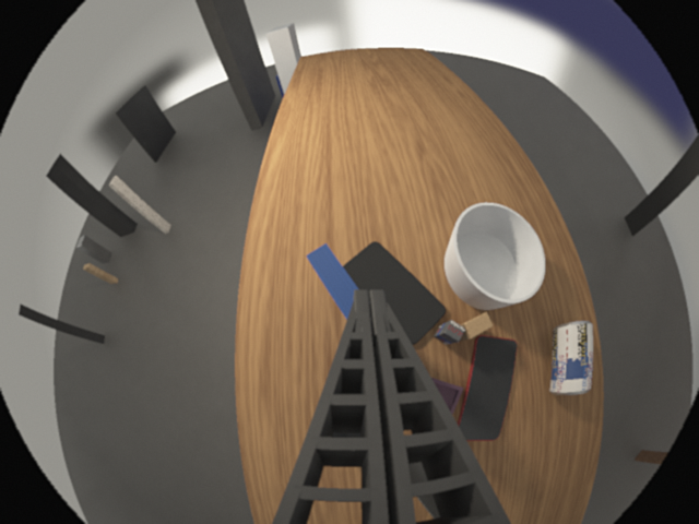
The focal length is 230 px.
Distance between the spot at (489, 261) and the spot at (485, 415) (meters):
0.242
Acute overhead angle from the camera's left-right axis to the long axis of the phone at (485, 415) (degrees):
75
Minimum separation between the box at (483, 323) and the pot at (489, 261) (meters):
0.014
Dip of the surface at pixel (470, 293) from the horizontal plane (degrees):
84
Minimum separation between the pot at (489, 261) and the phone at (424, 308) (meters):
0.029
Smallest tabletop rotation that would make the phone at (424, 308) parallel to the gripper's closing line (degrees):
49
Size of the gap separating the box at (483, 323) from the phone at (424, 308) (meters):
0.023
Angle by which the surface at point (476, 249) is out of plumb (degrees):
90
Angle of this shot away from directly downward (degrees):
24
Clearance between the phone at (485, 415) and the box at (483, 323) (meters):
0.007
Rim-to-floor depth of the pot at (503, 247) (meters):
0.068
